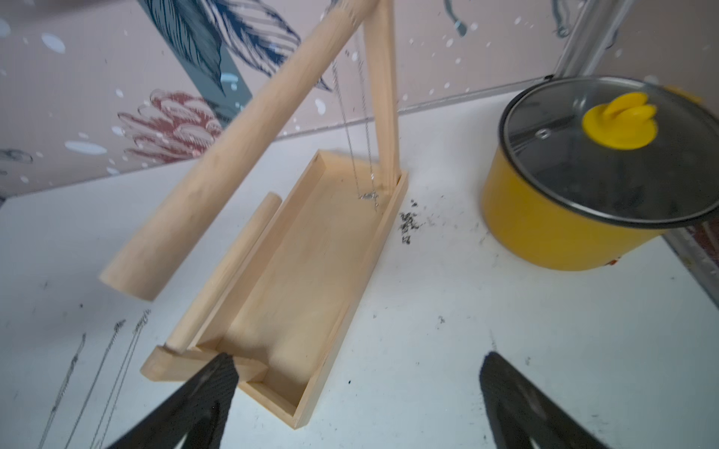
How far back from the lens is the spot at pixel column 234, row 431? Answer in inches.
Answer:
roughly 11 in
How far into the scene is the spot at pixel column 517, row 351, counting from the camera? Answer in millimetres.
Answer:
roughly 262 mm
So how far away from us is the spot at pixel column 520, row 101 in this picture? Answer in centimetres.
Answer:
roughly 26 cm
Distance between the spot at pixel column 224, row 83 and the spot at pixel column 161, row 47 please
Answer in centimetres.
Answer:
roughly 9 cm
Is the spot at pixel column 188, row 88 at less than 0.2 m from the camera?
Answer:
nope
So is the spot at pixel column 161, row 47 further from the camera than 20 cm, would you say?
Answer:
yep
